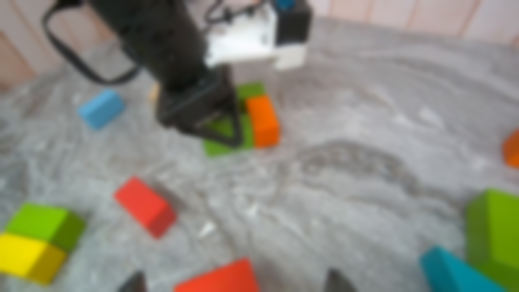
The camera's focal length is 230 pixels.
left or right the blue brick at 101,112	Left.
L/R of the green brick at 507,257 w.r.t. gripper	Right.
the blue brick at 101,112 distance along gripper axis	27.3cm.
